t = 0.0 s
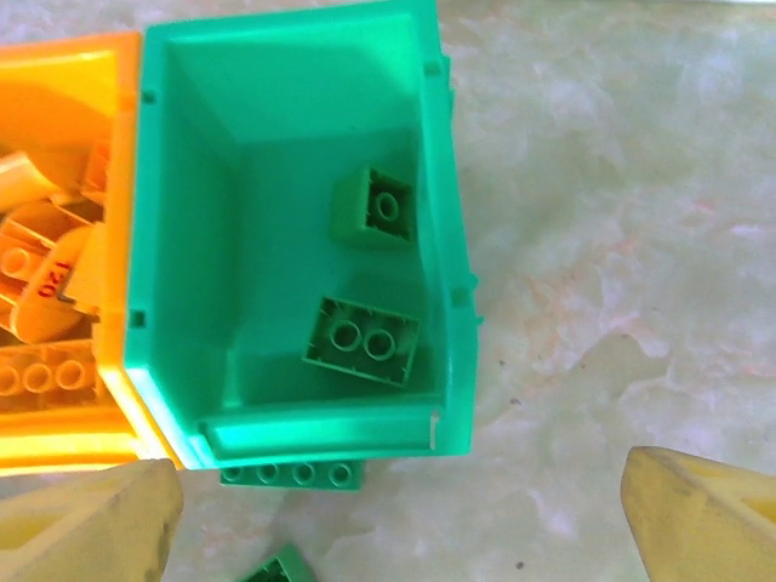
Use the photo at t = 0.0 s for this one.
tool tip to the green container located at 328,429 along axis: 7.8 cm
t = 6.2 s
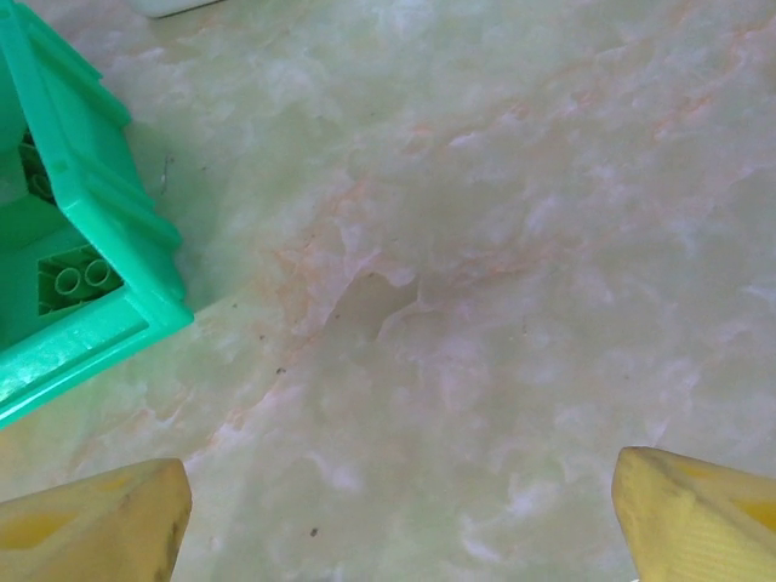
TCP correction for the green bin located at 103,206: left by 11.5 cm / up by 2.5 cm
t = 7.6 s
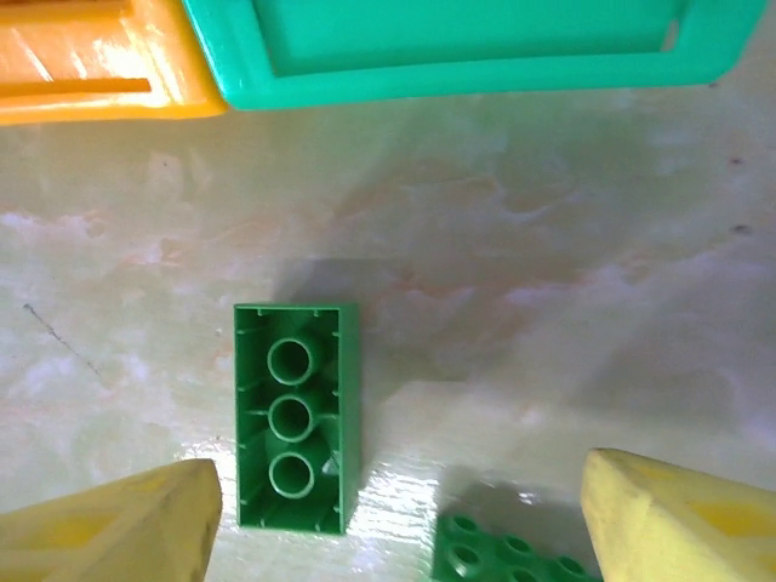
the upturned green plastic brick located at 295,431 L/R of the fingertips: left
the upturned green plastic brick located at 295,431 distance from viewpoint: 13.2 cm
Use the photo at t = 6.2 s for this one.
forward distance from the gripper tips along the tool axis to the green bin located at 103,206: 11.2 cm
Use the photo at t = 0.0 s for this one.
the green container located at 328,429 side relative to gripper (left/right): left
